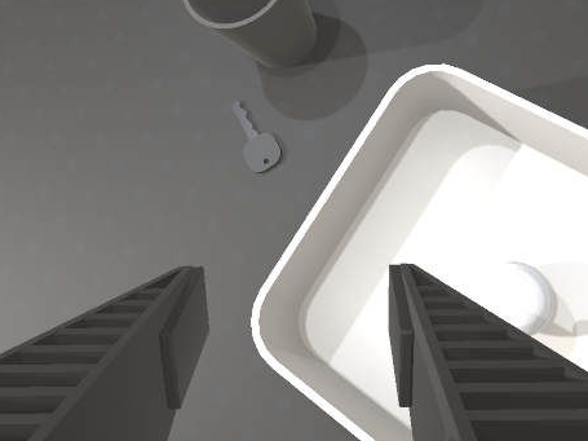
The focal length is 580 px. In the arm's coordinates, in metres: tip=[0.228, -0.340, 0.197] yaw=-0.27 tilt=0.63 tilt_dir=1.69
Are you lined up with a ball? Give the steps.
Ball: at (517, 295)
Spot straight below the gripper: (430, 314)
Offset right in the picture ≈ 0.049 m
Offset up in the picture ≈ 0.008 m
Picture right, in the arm's axes = (cos(yaw), sin(yaw)) = (cos(-0.27), sin(-0.27)) = (0.964, -0.267)
Picture up, in the arm's axes = (-sin(yaw), cos(yaw)) = (0.267, 0.964)
Move = offset right * picture right + offset up * picture up = 0.049 * (0.964, -0.267) + 0.008 * (0.267, 0.964) = (0.049, -0.005) m
Goal = tip + move = (0.228, -0.340) + (0.049, -0.005) = (0.277, -0.345) m
Length of the move = sqrt(0.049^2 + (-0.005)^2) = 0.049 m
Lined up (within 0.02 m)? 0.049 >= 0.02, so no
